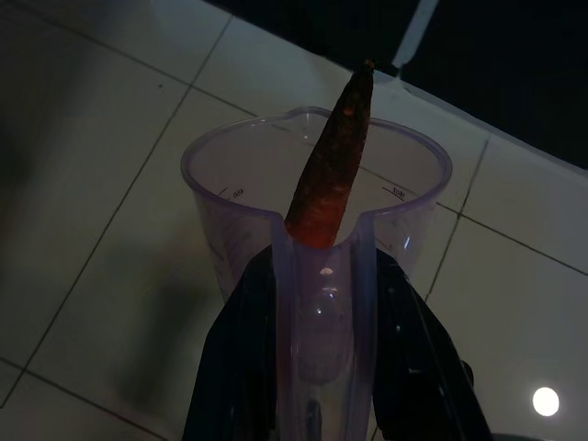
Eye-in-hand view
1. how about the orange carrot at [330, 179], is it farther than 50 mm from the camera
yes
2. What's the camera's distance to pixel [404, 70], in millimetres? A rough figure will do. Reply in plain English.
716 mm or so.
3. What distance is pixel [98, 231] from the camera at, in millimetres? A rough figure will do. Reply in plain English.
Roughly 715 mm.
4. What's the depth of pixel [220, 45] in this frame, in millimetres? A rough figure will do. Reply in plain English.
That's 759 mm.
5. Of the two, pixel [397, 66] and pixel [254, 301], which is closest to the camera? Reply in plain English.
The nearer one is pixel [254, 301].
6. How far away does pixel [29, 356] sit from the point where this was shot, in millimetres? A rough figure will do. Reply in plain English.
Estimated at 613 mm.
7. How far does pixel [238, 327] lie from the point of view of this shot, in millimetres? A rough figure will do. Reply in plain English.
Depth: 72 mm.
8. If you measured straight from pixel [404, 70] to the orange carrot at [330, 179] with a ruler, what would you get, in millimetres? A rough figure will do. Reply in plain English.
Somewhere around 694 mm.
